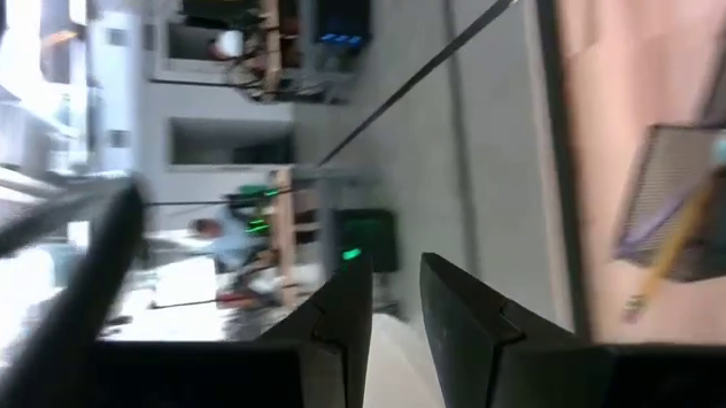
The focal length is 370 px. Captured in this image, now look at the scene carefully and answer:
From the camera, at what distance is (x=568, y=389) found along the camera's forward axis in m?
0.042

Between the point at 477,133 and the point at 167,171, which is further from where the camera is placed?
the point at 167,171

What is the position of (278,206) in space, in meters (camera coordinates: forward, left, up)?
(2.863, 0.648, -0.018)

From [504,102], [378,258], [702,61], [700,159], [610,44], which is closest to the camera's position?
[700,159]

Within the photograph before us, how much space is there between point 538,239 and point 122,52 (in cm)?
442.1

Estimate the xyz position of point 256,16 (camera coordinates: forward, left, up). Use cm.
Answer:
(328.9, 94.0, 165.7)

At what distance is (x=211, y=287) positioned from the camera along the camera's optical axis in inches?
144.02

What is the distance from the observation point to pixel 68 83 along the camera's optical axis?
3662mm

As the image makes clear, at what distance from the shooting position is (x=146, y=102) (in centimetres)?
401.6

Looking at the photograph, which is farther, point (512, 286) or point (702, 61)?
point (512, 286)

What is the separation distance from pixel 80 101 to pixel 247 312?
2.702 m

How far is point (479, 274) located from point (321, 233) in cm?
130.1

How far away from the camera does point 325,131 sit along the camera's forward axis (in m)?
4.693

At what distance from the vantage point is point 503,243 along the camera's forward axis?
1794 mm

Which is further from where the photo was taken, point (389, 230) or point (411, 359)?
point (389, 230)

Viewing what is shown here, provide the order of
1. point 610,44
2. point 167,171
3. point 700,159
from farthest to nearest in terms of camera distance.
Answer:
point 167,171
point 610,44
point 700,159

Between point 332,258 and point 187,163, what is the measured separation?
254.1 cm

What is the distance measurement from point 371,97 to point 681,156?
126.08 inches

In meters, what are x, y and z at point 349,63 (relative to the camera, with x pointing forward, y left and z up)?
(3.733, 0.132, 1.402)

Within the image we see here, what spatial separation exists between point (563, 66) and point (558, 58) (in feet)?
0.039

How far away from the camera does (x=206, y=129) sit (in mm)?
4380

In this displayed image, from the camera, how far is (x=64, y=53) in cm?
365.0

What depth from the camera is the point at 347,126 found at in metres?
3.952
